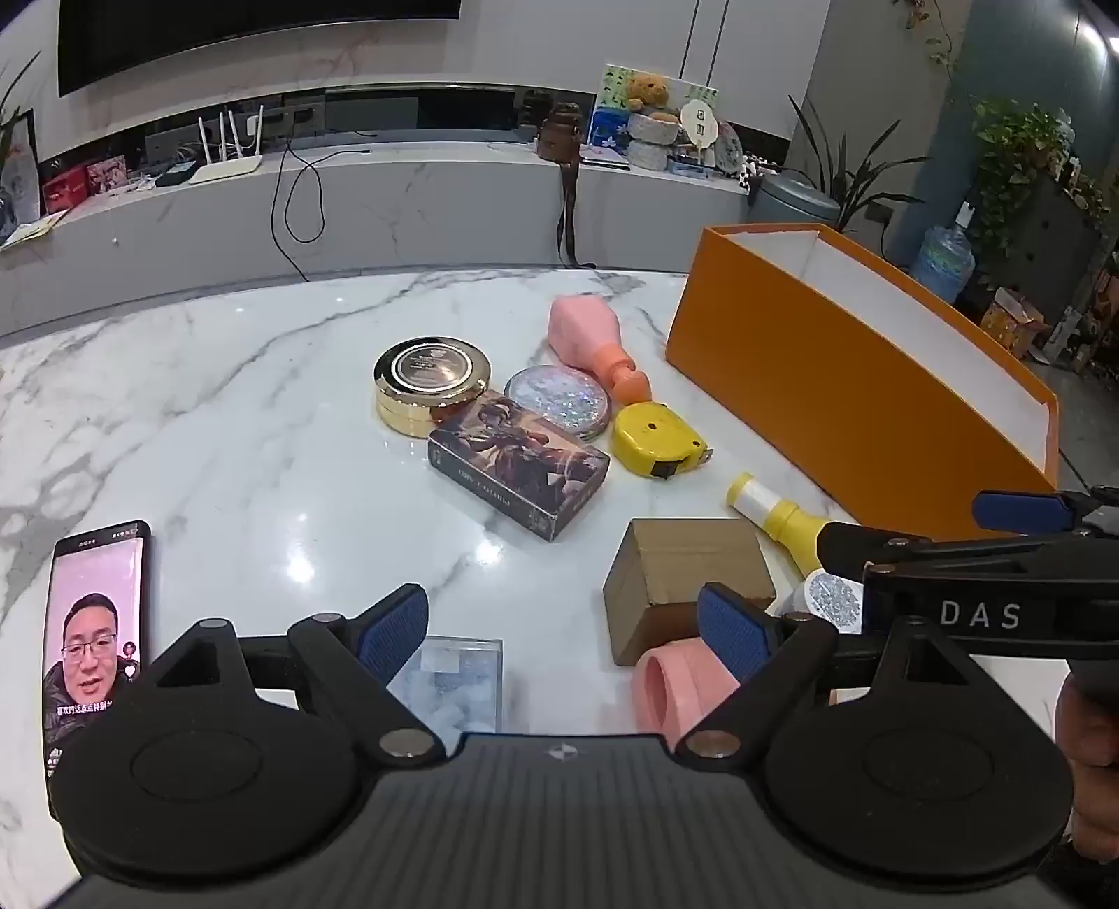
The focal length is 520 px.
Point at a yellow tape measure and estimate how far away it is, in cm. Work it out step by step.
Location: (658, 441)
Endpoints: (618, 410), (684, 471)
Size in pixels = sqrt((684 - 618)**2 + (471 - 410)**2) = 90 px
Real size ~ 5.4 cm
Distance from the camera = focal length * real size / size in pixels = 520 * 5.4 / 90 = 31.2 cm
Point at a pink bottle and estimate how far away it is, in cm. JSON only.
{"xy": [585, 336], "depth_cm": 34.5}
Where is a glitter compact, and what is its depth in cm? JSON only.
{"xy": [558, 403], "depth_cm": 32.5}
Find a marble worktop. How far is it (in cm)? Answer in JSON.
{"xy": [231, 420], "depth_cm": 29.4}
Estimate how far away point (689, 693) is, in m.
0.169
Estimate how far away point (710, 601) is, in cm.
12.7
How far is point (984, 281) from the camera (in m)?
1.798
